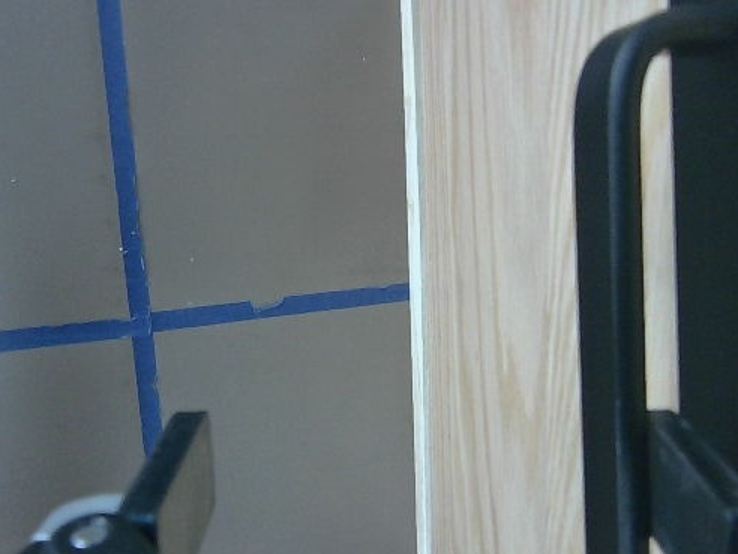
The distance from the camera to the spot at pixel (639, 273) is 13.7 cm.
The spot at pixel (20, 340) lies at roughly 32.8 cm from the camera.
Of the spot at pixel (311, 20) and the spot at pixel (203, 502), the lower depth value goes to the spot at pixel (203, 502).
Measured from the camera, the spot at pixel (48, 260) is 32.6 cm away.
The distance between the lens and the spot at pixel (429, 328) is 36.0 cm.
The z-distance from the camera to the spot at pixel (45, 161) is 31.8 cm.
